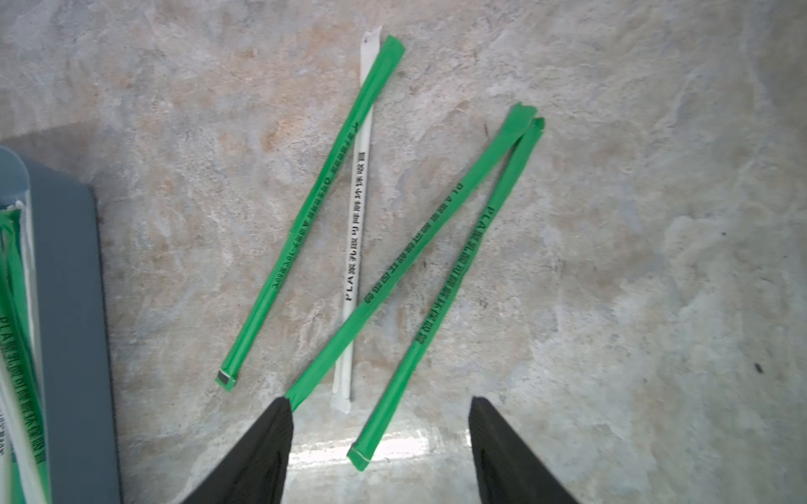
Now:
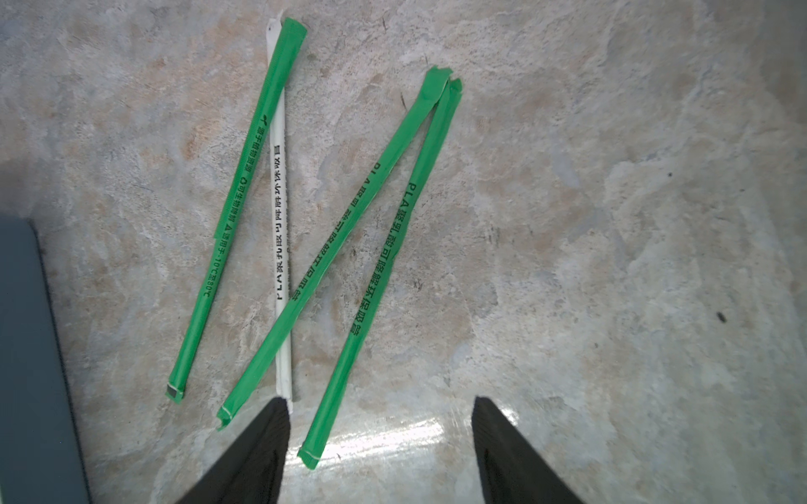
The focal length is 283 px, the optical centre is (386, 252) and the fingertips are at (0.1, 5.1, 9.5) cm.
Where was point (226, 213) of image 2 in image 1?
[306, 209]
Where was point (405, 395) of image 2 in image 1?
[461, 407]
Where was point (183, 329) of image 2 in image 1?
[241, 316]
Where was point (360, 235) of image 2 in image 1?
[432, 249]
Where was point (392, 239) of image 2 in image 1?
[466, 257]
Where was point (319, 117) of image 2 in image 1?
[403, 132]
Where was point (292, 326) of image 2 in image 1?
[360, 328]
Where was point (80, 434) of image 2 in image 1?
[117, 410]
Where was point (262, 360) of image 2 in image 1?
[327, 358]
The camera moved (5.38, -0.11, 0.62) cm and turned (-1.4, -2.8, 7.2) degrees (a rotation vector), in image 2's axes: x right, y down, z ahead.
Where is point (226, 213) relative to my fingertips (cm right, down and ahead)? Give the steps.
In image 1: (306, 209)
Lens distortion: small
Corrected for the turn = (306, 209) rotated by (1.4, 2.8, -7.2) degrees = (315, 212)
Shift in x = 315 − 226 = 89 px
Pixels from centre = 315 − 386 = -71 px
Depth = (focal length × move right − pixels from centre × move ahead) / shift = (283 × 5.38 − (-71) × 0.62) / 89 = (1522.54 − (-44.02)) / 89 = 1566.56 / 89 = 17.6 cm
Right of the camera ≈ -9.9 cm
Down from the camera ≈ -2.2 cm
Offset = (right, down, depth) − fingertips = (-9.9, -2.2, 17.6) − (0.1, 5.1, 9.5) = (-10.0, -7.3, 8.1) cm
Between the fingers? no
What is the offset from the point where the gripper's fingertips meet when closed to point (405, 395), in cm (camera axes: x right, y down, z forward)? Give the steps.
In image 1: (461, 407)
Lens distortion: small
Corrected for the turn = (461, 407) rotated by (1.4, 2.8, -7.2) degrees = (494, 389)
Shift in x = 494 − 405 = 89 px
Pixels from centre = 494 − 386 = 108 px
Depth = (focal length × move right − pixels from centre × move ahead) / shift = (283 × 5.38 − 108 × 0.62) / 89 = (1522.54 − 66.96) / 89 = 1455.58 / 89 = 16.4 cm
Right of the camera ≈ 1.1 cm
Down from the camera ≈ 7.7 cm
Offset = (right, down, depth) − fingertips = (1.1, 7.7, 16.4) − (0.1, 5.1, 9.5) = (1.0, 2.6, 6.9) cm
Between the fingers? no
